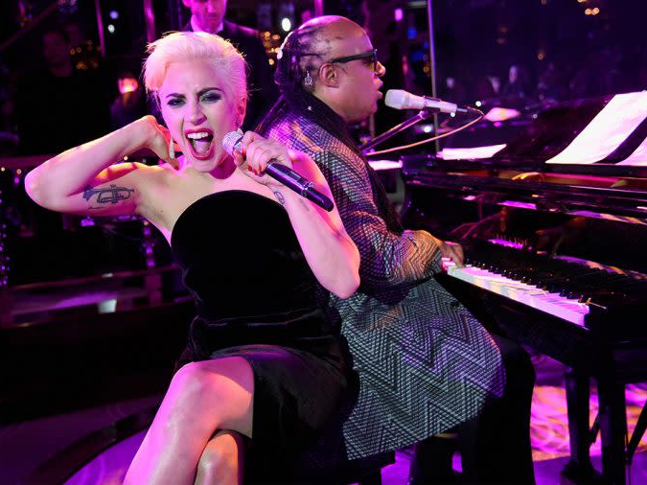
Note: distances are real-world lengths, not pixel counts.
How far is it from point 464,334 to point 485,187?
839mm

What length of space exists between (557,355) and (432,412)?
43cm

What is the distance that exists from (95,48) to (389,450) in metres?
6.32

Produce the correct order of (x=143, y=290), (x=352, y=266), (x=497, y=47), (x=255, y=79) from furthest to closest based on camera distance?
(x=497, y=47)
(x=143, y=290)
(x=255, y=79)
(x=352, y=266)

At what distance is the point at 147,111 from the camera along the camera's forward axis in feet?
18.4

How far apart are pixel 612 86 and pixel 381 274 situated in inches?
199

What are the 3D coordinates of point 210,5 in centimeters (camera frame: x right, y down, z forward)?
(-64, -134, 429)

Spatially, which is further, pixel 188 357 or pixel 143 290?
pixel 143 290

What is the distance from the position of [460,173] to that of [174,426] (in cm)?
183

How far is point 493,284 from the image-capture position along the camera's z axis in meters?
2.39

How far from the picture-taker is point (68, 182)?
2108 mm

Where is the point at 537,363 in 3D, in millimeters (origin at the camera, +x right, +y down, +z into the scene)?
(1221, 693, 4337)

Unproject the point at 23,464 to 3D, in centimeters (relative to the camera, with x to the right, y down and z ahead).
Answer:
(-142, 105, 361)

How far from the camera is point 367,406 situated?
209cm

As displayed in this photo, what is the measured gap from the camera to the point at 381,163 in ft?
13.3

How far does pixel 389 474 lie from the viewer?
3110 millimetres

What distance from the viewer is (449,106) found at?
109 inches

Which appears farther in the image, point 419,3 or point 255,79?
point 419,3

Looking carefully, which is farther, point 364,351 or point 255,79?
point 255,79

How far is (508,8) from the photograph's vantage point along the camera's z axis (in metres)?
6.65

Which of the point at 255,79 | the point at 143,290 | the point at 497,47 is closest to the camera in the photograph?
the point at 255,79

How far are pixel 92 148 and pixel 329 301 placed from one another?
0.79m

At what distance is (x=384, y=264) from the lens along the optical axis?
2.15 m
